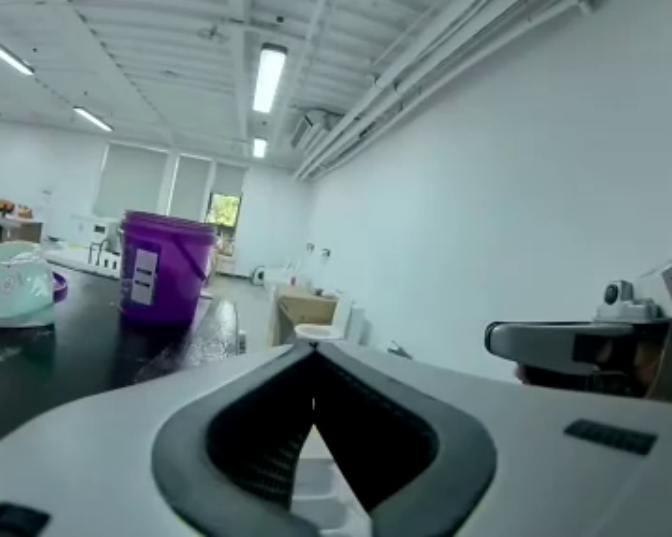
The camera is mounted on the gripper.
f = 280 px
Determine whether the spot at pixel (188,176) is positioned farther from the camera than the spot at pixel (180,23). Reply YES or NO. YES.
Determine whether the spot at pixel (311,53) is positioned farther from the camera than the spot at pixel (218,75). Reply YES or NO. NO.
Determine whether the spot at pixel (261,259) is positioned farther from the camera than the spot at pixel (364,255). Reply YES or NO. YES.
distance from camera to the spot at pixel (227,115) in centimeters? 354 cm.
